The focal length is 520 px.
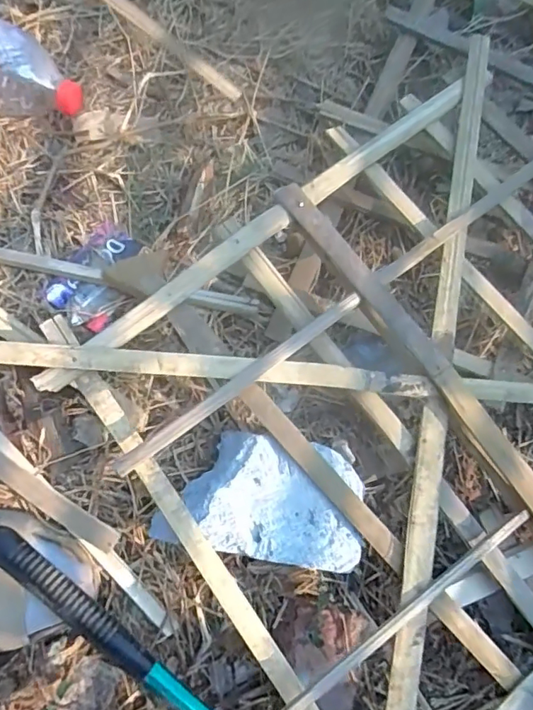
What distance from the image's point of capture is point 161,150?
0.58m

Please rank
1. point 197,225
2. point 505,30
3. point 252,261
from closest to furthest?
point 252,261 → point 197,225 → point 505,30

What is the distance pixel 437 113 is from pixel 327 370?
29.7 centimetres

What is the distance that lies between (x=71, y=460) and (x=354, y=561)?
0.27 metres

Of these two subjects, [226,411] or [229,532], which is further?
[226,411]

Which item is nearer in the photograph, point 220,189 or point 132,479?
point 132,479

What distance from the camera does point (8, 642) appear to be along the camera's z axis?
423 millimetres

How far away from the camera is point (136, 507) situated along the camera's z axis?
1.602 feet

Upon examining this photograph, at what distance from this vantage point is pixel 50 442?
0.48 m

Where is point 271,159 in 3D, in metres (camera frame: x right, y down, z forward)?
(0.006, -0.217, 0.574)

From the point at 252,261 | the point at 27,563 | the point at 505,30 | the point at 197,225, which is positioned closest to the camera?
the point at 27,563

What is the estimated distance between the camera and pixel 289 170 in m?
0.56

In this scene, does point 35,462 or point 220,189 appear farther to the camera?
point 220,189

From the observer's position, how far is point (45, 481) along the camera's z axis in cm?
46.9

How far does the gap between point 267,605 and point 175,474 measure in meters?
0.15

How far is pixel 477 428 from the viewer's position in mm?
429

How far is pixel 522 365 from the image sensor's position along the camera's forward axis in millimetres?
523

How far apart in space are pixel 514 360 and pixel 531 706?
28.3 centimetres

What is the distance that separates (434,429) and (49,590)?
0.34 meters

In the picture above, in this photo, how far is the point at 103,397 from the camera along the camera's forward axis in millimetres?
433

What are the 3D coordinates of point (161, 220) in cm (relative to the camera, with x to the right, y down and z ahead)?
(-11.2, -14.4, 55.2)

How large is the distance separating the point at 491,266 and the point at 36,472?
0.48 meters

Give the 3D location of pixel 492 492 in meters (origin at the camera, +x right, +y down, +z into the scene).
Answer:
(0.215, 0.131, 0.493)
